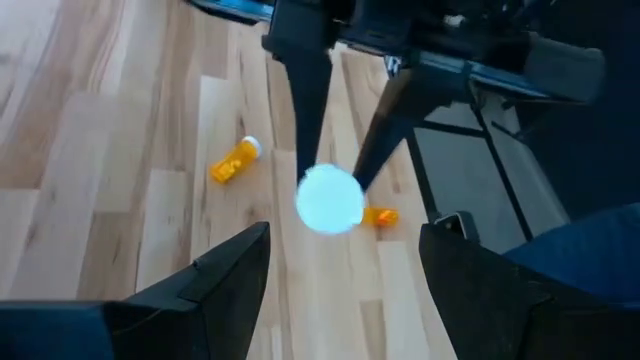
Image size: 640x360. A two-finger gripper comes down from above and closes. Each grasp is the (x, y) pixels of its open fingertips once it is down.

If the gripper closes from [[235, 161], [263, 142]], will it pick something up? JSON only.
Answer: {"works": false, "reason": "finger_hits_object"}

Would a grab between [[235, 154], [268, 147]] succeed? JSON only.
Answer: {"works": false, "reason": "finger_hits_object"}

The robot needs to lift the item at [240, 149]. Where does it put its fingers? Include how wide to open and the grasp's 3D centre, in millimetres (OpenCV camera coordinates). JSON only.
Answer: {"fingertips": [[228, 133], [264, 175]], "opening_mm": 67, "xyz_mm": [-91, -34, 388]}

